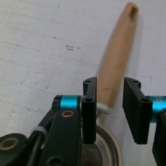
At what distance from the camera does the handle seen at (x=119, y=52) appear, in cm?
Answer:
Somewhere near 14.7cm.
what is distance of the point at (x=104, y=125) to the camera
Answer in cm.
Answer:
It's about 12.2cm away.
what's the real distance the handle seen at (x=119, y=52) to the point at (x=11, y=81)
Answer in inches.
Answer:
Around 4.3in, point to point.
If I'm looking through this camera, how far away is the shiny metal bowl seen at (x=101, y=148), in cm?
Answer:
About 10.5cm.
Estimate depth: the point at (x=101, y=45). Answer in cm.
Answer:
The point at (x=101, y=45) sits about 15.7cm away.
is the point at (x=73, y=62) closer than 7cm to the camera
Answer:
no
